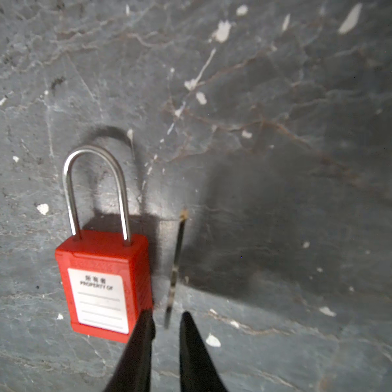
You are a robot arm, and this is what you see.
[request] What's the move from fingertips to the thin key located at x=175, y=271, per gripper axis? Reply in plain English.
[reply] The hand-frame displacement from the fingertips to the thin key located at x=175, y=271 is 0.2 in right, 0.3 in up and 0.8 in forward.
[request] Sideways distance, fingertips to the red padlock located at x=104, y=281? Reply in plain English.
[reply] The horizontal offset in the image from the tool tip to the red padlock located at x=104, y=281 is 1.0 in left.
[request] What is the up/down distance the TCP must travel in the tool frame to align with the red padlock located at x=104, y=281? Reply in plain English.
[reply] In the end effector's frame, the red padlock located at x=104, y=281's up/down displacement from the approach line is 0.5 in up.
[request] How far ahead of the fingertips, along the gripper's axis, is the red padlock located at x=104, y=281? Reply in plain English.
[reply] The remaining forward travel before the fingers are even with the red padlock located at x=104, y=281 is 0.4 in.
